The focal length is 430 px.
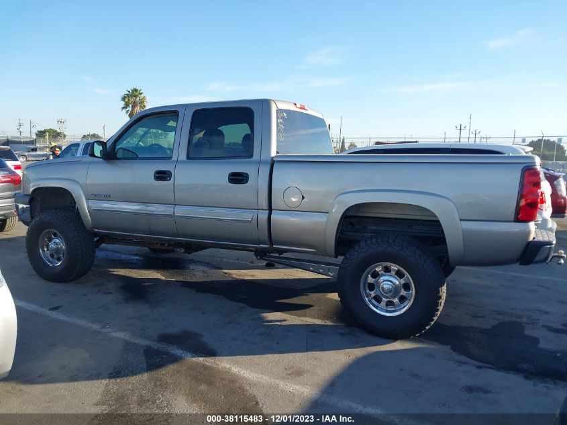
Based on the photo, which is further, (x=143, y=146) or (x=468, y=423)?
(x=143, y=146)

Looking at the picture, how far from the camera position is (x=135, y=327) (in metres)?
4.07

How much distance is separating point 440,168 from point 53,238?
464 cm

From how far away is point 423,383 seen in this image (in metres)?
3.16

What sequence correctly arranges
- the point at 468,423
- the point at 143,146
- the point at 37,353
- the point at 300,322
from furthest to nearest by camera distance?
the point at 143,146 → the point at 300,322 → the point at 37,353 → the point at 468,423

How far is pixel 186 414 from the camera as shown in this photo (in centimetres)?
274

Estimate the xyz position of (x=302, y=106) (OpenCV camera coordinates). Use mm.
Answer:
(238, -1298, 5293)

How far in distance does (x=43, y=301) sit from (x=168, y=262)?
2141mm

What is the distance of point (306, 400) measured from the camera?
9.57ft

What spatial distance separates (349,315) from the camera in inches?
176

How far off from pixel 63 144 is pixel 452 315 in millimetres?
47795

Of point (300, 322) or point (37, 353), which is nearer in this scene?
point (37, 353)

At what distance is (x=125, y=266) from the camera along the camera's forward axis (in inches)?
249

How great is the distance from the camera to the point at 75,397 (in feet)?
9.57

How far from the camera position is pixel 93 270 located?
607 centimetres

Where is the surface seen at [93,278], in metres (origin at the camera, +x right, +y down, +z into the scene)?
(-2.48, 0.86, 5.66)

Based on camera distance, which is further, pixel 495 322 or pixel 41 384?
pixel 495 322

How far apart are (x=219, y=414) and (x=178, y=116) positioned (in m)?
3.29

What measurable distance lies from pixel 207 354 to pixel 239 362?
30cm

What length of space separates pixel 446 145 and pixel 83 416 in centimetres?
706

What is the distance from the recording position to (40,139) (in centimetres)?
5441

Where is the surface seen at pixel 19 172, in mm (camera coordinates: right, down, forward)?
(-6028, -920, 9883)

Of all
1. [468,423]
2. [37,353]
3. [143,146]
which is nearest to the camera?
[468,423]
